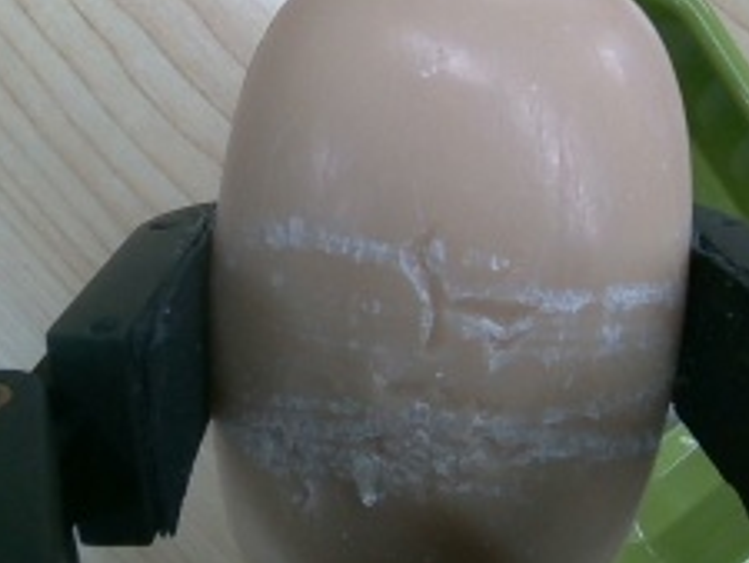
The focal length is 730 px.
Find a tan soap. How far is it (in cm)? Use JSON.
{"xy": [451, 228], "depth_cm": 7.5}
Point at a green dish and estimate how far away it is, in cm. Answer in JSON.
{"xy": [697, 554], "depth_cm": 17.0}
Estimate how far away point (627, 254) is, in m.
0.079
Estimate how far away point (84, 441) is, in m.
0.069
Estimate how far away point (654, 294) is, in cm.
8.2
